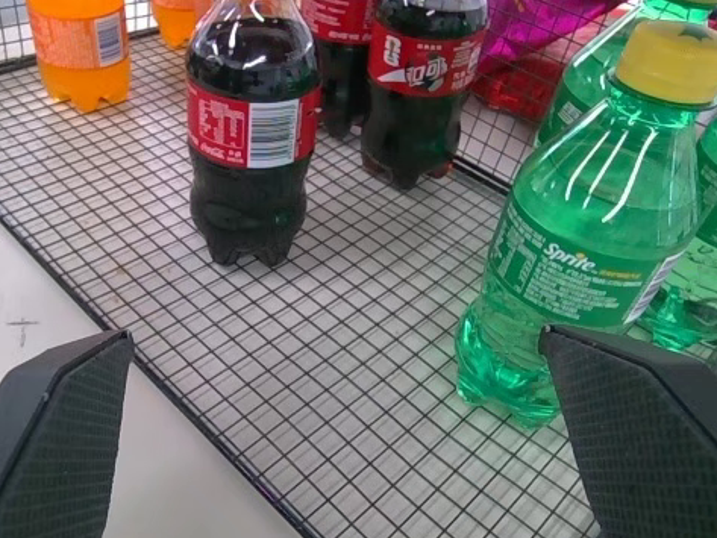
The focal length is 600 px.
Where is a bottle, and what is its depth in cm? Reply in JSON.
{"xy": [598, 223], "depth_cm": 19.6}
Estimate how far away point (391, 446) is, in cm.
25.8
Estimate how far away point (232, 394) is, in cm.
27.0
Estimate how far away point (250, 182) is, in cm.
28.9
